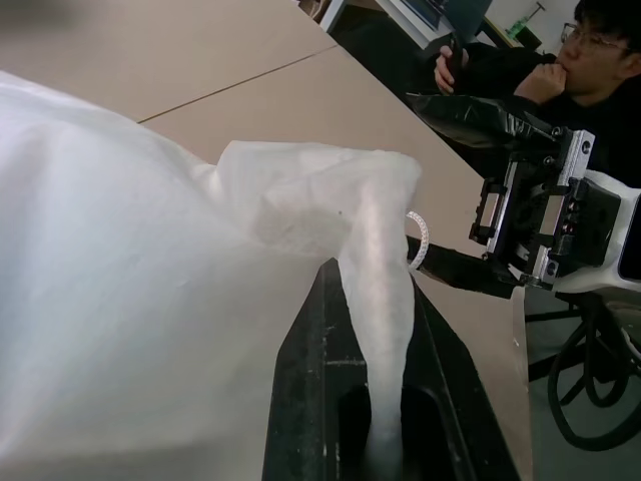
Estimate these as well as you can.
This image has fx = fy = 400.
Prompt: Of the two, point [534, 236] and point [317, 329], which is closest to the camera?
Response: point [317, 329]

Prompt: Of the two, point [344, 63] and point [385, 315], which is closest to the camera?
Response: point [385, 315]

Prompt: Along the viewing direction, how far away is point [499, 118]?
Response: ~164mm

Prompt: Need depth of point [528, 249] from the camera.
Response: ~180mm

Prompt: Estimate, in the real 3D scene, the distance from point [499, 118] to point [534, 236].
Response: ~56mm

